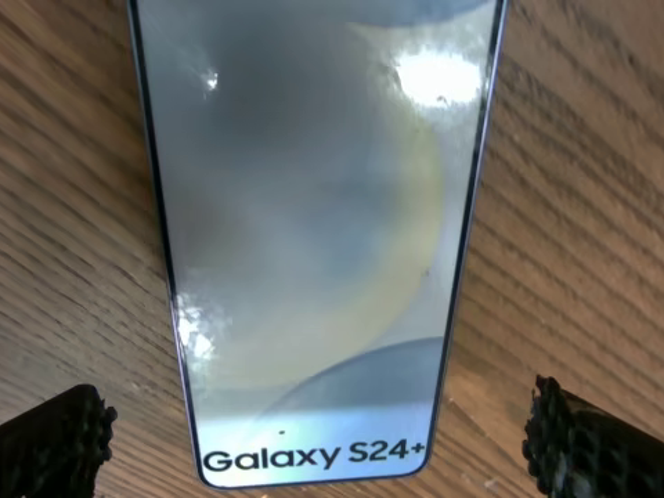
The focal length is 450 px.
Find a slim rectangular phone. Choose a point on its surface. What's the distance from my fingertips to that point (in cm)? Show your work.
Where the fingertips would meet: at (317, 409), depth ≈ 9.5 cm
Slim rectangular phone: at (316, 97), depth ≈ 9.7 cm
Ahead = object depth - fingertip depth = 9.7 - 9.5 = 0.2 cm
Right of the fingertips ≈ 0.0 cm
Down from the fingertips ≈ -6.6 cm
Distance = √(ahead² + right² + down²) = √(0.2² + 0.0² + (-6.6)²) = 6.6 cm
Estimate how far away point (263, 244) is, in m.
0.110
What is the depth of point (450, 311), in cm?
12.3
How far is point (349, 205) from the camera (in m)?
0.108
